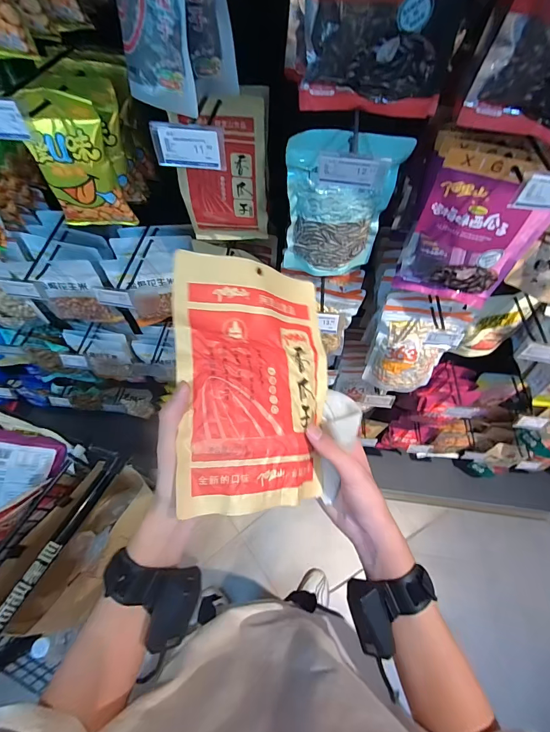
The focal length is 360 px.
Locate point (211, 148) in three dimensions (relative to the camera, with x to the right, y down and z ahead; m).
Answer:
(-0.071, -0.246, 0.392)

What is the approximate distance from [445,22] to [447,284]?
1.178 feet

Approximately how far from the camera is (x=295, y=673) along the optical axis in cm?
35.3

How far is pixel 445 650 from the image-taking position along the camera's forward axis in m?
0.368

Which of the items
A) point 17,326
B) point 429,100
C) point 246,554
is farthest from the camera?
point 246,554

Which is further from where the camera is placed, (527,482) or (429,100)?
(527,482)

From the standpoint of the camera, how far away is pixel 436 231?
54.9 cm

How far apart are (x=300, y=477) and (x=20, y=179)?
69.2cm

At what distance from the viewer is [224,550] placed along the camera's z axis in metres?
1.452

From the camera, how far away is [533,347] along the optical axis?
64.7 cm

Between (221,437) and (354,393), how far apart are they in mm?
778

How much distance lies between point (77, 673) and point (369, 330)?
77.9 centimetres

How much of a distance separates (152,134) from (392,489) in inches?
59.79

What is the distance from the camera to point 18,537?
702 mm

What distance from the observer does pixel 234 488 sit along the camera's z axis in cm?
33.7

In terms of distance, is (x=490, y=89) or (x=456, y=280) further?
(x=456, y=280)

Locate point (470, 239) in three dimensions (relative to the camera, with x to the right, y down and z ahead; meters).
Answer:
(0.304, -0.198, 0.531)

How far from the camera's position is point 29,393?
53.00 inches

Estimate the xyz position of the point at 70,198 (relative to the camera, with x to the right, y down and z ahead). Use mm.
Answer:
(-324, -268, 567)

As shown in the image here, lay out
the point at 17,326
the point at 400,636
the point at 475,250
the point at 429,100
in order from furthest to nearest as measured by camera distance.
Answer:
the point at 17,326
the point at 475,250
the point at 429,100
the point at 400,636

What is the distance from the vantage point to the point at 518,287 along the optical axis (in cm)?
63.1

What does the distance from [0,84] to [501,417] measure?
1.538 meters

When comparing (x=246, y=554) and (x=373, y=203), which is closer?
(x=373, y=203)
